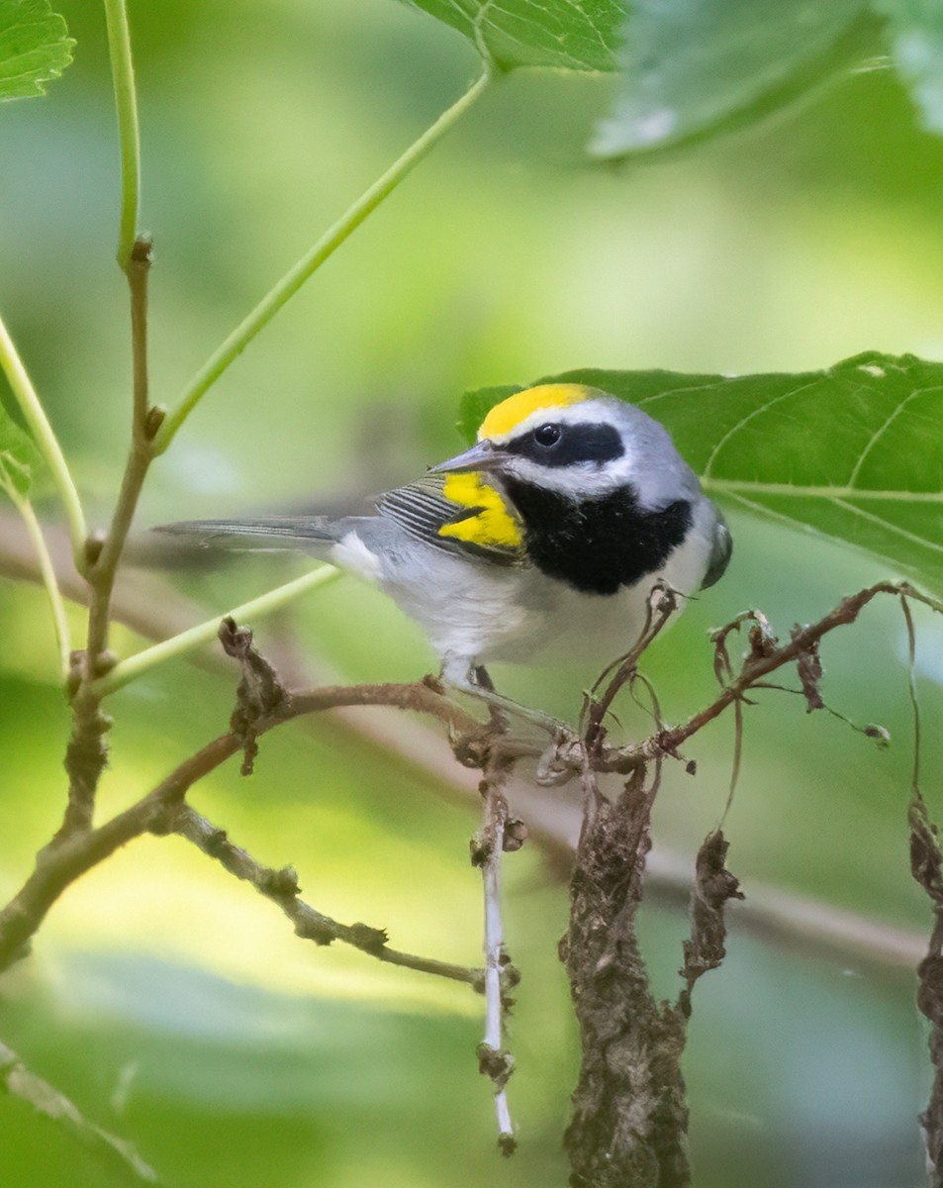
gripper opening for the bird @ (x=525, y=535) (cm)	5.0
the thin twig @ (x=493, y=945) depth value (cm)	25.1
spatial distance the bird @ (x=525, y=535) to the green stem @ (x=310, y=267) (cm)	6.4
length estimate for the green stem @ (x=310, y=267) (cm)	8.8
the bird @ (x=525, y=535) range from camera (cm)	32.4
